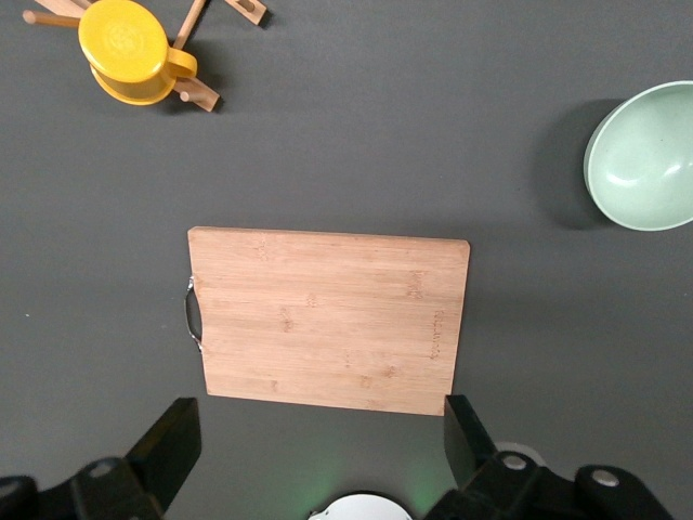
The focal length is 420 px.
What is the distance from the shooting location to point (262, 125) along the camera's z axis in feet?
1.52

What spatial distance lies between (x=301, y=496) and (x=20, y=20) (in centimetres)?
70.8

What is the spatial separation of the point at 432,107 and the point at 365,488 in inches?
21.02

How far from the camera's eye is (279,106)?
1.490 feet

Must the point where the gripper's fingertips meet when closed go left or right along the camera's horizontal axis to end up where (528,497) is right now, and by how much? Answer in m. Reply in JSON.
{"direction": "right", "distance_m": 0.051}

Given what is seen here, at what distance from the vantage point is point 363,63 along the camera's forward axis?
16.97 inches

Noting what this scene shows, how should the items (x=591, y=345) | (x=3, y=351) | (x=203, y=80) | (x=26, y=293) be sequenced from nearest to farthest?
1. (x=203, y=80)
2. (x=591, y=345)
3. (x=26, y=293)
4. (x=3, y=351)

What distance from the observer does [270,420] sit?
1.963ft

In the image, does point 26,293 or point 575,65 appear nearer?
point 575,65

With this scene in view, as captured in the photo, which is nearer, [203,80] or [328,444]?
[203,80]

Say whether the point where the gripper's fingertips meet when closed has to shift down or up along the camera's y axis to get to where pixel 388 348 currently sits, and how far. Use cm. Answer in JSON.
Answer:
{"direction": "down", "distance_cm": 4.3}

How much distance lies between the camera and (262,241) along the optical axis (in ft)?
1.63

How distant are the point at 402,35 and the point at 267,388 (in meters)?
0.46

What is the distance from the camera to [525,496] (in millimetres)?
93

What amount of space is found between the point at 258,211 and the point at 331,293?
130mm

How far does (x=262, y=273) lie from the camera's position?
1.672 ft

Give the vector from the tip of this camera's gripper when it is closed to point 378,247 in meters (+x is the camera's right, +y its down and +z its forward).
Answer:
(0.043, -0.082, 0.319)

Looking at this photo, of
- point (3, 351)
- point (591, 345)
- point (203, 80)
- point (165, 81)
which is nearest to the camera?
point (165, 81)

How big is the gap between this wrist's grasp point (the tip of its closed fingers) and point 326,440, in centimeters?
47.5

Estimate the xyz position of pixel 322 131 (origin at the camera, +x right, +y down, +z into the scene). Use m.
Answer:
(-0.030, -0.145, 0.458)

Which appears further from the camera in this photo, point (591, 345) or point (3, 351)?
point (3, 351)

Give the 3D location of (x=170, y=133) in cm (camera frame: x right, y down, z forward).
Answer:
(-20.5, -14.9, 47.6)

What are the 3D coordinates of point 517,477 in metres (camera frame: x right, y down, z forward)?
(0.040, 0.050, 0.099)

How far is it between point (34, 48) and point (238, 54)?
233mm

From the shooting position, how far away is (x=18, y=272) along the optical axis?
0.56 m

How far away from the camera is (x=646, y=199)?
427 mm

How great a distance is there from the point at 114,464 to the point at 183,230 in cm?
44.1
